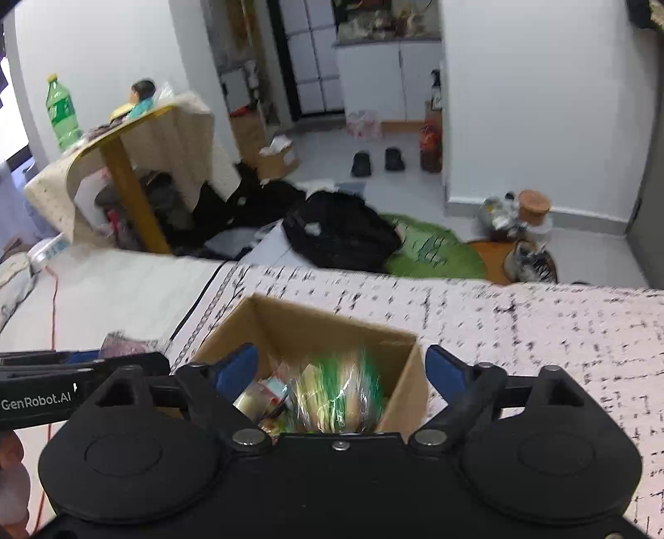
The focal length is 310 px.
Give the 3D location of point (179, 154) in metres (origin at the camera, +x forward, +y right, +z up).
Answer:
(0.956, -0.585, 0.427)

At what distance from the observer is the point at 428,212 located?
1.32 metres

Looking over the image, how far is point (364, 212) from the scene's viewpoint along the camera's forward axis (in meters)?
1.07

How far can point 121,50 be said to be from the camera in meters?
0.99

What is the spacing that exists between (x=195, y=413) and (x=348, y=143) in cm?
229.2

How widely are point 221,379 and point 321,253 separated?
0.85 metres

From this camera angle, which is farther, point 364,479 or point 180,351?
point 180,351

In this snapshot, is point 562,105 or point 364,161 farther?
point 364,161

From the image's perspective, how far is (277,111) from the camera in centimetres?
279.4

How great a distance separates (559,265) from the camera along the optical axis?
3.197 feet

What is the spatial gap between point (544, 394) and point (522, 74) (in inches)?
47.05

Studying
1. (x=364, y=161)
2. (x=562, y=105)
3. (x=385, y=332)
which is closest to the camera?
(x=385, y=332)

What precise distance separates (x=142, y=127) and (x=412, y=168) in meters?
1.38

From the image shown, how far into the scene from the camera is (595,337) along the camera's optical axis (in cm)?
24.7

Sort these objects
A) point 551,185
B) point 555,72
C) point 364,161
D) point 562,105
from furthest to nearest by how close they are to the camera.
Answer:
point 364,161, point 551,185, point 562,105, point 555,72

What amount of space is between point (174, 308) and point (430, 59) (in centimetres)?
227.4

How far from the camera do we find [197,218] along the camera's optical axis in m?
1.20

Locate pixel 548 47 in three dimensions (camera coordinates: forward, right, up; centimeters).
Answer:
(67.7, 72.8, 79.0)

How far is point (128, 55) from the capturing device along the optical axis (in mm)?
1019

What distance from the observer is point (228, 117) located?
1.49 m

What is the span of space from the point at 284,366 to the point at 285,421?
0.09 m

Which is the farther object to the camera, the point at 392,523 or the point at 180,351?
the point at 180,351

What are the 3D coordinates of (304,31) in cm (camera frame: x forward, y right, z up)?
(224.3, -33.9, 226.7)
